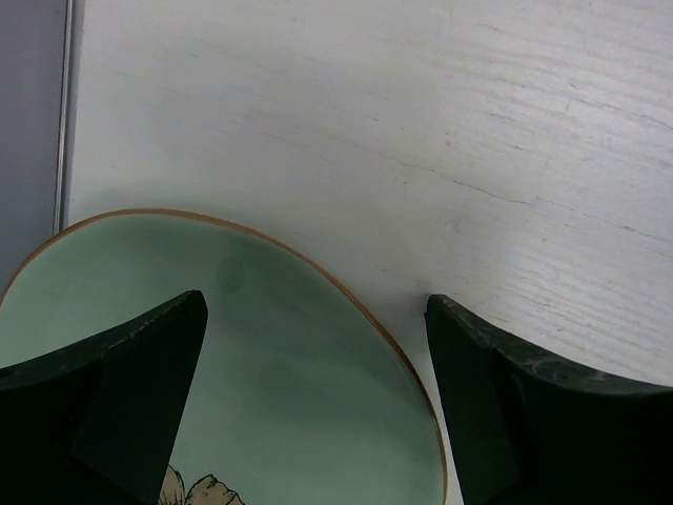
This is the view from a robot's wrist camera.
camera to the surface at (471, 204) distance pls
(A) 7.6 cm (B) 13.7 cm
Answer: B
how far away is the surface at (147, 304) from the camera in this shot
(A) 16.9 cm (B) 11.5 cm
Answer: A
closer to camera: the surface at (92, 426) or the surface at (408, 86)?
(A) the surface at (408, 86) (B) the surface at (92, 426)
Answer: B
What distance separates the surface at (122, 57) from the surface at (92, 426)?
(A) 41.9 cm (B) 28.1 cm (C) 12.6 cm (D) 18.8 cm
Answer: C
